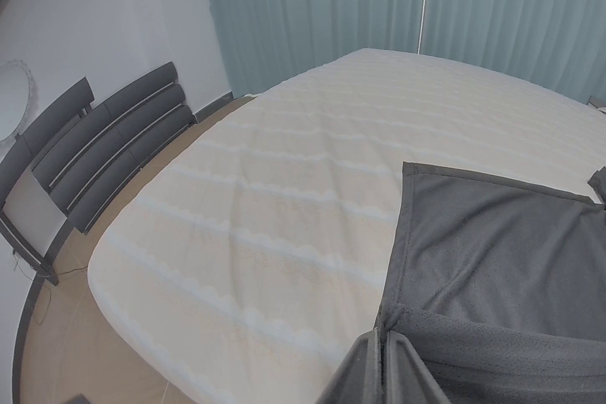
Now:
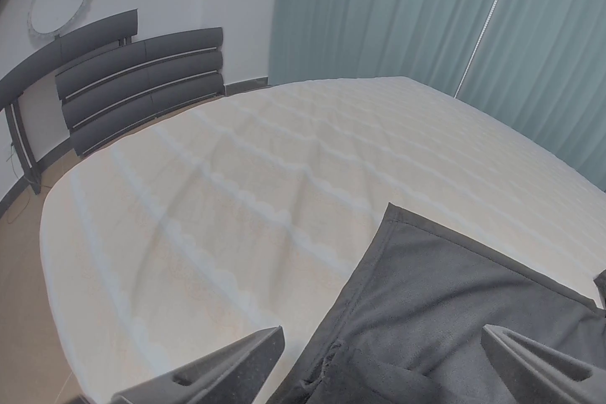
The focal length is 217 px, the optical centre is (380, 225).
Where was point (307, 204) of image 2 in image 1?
[342, 181]
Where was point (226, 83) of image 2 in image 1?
[195, 111]
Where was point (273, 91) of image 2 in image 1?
[258, 101]
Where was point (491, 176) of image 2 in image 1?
[475, 117]
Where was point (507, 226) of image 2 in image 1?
[500, 155]
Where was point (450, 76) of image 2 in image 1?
[408, 33]
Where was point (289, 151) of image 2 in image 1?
[305, 147]
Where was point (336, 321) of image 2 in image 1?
[401, 251]
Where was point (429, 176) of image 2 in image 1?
[425, 133]
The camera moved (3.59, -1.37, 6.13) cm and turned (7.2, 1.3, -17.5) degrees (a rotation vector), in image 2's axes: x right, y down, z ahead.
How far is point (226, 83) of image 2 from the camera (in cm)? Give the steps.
Match in image 1: (195, 111)
Lens distortion: too large to triangulate
Depth ≈ 134.7 cm
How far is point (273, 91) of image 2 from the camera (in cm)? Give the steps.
Match in image 1: (258, 101)
Lens distortion: too large to triangulate
Depth ≈ 43.2 cm
